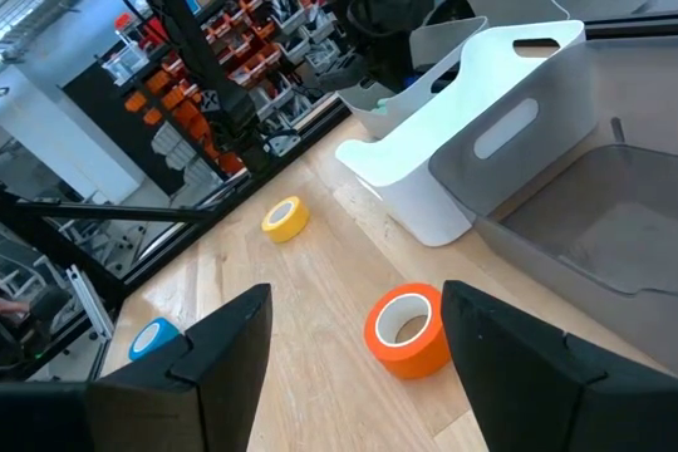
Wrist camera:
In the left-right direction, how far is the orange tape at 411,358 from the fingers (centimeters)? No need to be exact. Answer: right: 5 cm
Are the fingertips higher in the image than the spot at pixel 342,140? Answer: no
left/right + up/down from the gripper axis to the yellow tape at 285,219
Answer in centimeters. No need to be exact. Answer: left: 5 cm, down: 11 cm
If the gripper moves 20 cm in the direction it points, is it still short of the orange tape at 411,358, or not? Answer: no
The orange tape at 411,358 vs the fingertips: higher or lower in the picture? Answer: lower
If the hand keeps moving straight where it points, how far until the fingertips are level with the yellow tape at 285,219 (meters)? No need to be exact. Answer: 0.39 m
